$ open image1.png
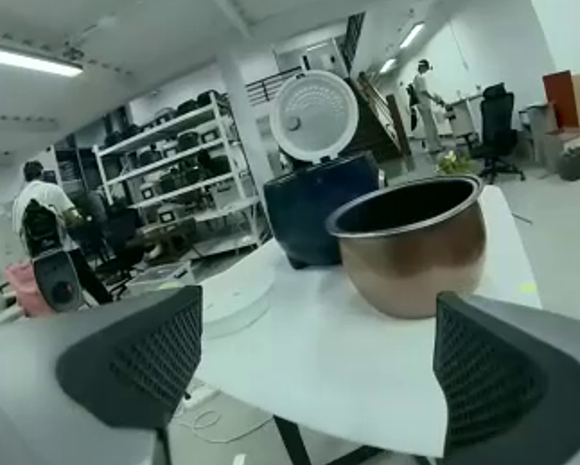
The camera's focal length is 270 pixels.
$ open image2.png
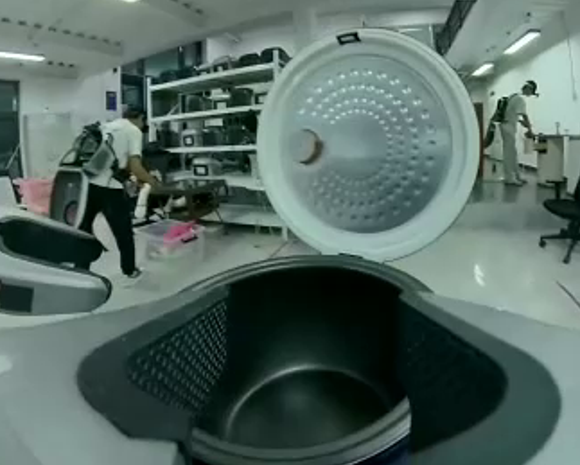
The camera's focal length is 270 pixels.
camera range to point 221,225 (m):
3.386
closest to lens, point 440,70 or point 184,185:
point 440,70
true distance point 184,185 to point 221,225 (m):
0.666
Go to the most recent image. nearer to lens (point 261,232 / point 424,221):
point 424,221
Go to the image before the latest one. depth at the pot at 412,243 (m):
0.286
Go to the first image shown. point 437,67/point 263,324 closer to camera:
point 263,324
